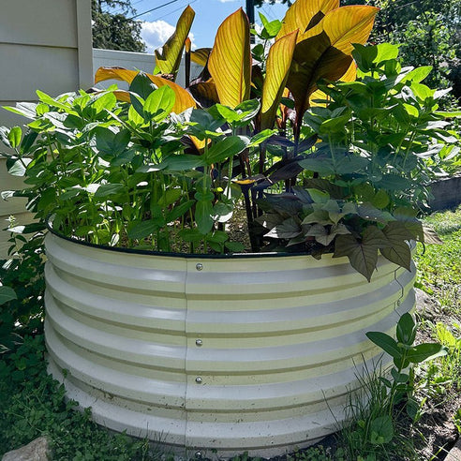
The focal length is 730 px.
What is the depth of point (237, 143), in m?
1.961
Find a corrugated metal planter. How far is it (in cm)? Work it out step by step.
Location: (215, 343)
Edge pixels: (46, 334), (378, 351)
Apparent size = √((378 − 46)² + (351 − 334)²) = 332 px
Physical size ≈ 93.4 cm
Distance from the camera = focal length × physical size / apparent size = 730 × 93.4 / 332 = 205.4 cm
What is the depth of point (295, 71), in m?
2.304
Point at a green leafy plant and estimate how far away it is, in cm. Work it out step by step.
Location: (405, 361)
Edge pixels: (406, 313), (408, 415)
Apparent size = √((408 − 406)² + (415 − 313)²) = 102 px
Physical size ≈ 30.4 cm
Distance from the camera = focal length × physical size / apparent size = 730 × 30.4 / 102 = 217.6 cm
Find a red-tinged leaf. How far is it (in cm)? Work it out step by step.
Location: (276, 78)
Edge pixels: (263, 128), (287, 35)
Apparent size = √((287 − 263)² + (128 − 35)²) = 96 px
Physical size ≈ 28.9 cm
Distance from the camera = focal length × physical size / apparent size = 730 × 28.9 / 96 = 219.8 cm
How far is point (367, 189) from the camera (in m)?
2.147
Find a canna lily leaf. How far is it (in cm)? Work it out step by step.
Location: (327, 51)
Edge pixels: (292, 95), (363, 6)
Apparent size = √((363 − 292)² + (95 − 6)²) = 114 px
Physical size ≈ 35.3 cm
Distance from the camera = focal length × physical size / apparent size = 730 × 35.3 / 114 = 226.0 cm
